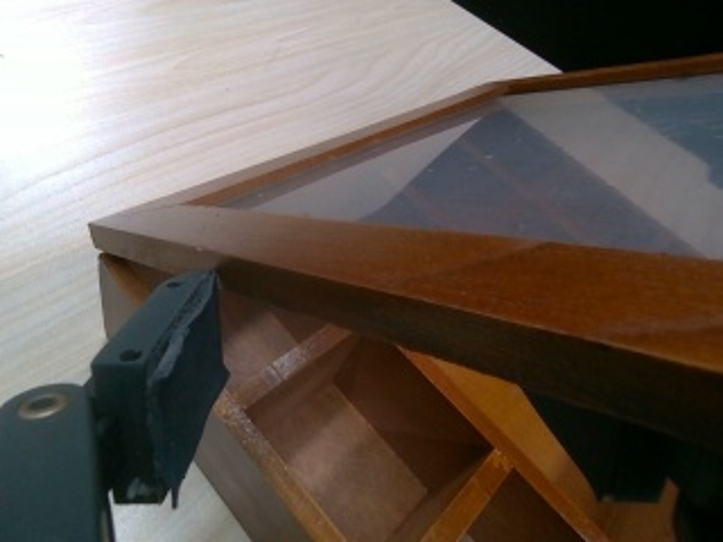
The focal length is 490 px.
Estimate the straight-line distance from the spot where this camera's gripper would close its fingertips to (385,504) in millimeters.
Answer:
107

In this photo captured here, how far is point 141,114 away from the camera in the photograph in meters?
0.276

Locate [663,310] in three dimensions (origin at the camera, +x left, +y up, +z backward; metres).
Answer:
(-0.035, -0.005, -0.059)

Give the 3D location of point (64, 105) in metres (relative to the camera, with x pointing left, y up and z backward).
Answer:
(0.166, 0.093, -0.260)

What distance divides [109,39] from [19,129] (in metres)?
0.109

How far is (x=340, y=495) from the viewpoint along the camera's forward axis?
18.1 cm

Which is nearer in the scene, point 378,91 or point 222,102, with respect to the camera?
point 222,102

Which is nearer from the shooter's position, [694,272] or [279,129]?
[694,272]

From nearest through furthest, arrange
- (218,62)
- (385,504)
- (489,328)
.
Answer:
(489,328), (385,504), (218,62)

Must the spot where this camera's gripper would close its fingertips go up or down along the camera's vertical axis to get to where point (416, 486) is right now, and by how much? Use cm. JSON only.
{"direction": "down", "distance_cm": 7.6}

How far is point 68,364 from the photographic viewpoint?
0.177m

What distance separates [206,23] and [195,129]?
0.133 metres

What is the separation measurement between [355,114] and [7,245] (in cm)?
23.8

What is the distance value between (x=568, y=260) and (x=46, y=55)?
12.93 inches

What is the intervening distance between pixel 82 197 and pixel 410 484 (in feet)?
0.646

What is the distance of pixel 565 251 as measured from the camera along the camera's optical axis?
7.7cm

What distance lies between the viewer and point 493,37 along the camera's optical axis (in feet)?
1.789

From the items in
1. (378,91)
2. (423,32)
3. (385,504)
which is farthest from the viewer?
(423,32)

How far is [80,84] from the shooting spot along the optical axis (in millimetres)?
274

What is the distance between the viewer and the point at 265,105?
0.323 meters

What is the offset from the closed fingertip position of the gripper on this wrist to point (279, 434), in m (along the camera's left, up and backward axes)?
(0.032, -0.055, -0.072)

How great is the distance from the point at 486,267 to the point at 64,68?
30.7 cm

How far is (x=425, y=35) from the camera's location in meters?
0.489

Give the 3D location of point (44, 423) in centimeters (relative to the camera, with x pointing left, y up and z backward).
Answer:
(4.0, -1.9, -5.9)

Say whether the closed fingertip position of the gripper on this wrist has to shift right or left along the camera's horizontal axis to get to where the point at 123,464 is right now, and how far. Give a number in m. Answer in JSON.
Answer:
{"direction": "left", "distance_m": 0.034}

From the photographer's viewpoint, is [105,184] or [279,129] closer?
[105,184]

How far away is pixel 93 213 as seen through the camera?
0.223 m
